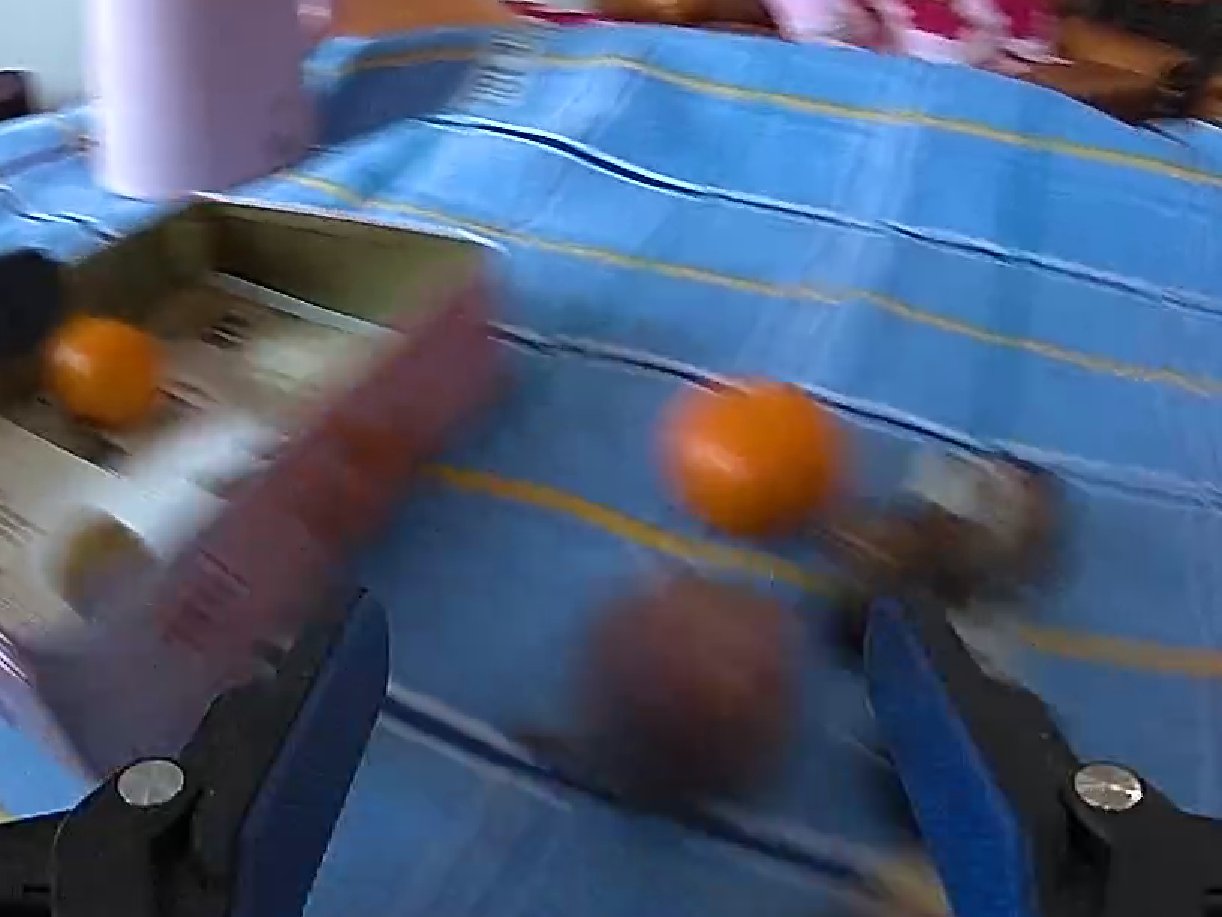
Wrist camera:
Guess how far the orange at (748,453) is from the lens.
~232 mm
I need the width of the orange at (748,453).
~48 mm
